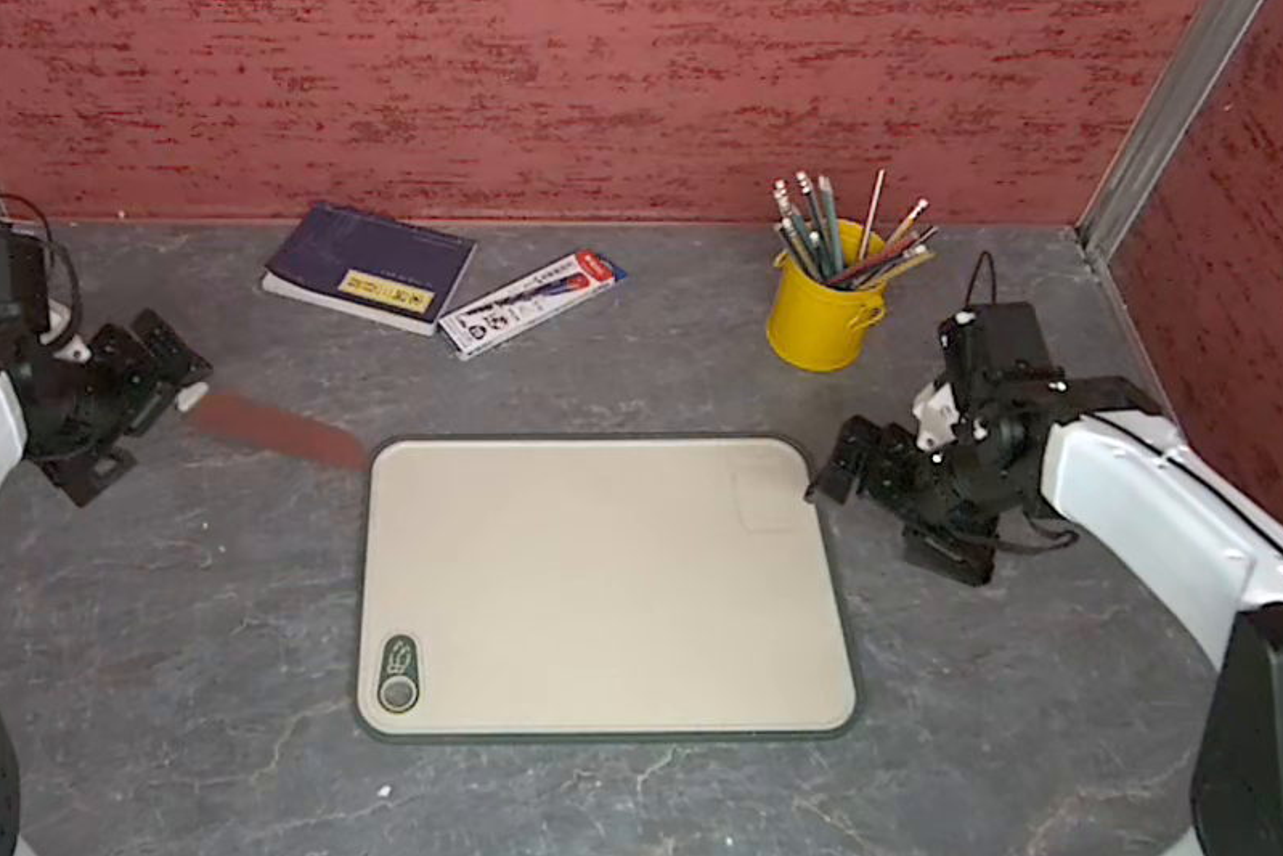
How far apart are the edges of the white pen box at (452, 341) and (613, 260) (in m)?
0.188
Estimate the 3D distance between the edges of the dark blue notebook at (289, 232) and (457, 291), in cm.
18.9
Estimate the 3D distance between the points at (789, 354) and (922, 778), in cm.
40.2
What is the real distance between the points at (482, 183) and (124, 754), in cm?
64.9
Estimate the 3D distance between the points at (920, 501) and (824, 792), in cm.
23.9
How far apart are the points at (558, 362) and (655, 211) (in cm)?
23.6
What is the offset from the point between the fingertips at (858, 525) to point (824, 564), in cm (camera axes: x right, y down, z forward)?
-1.0, 4.2, 5.8
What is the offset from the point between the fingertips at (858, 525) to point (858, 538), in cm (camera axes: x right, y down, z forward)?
2.6, 2.4, 8.2
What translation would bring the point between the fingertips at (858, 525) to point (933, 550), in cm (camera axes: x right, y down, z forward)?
2.5, 0.2, -9.1
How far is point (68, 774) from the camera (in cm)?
87.4
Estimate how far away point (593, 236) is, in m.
1.237
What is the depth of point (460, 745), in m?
0.889
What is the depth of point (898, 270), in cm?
102.3
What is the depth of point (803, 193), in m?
1.062
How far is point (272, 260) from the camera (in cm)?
118.3
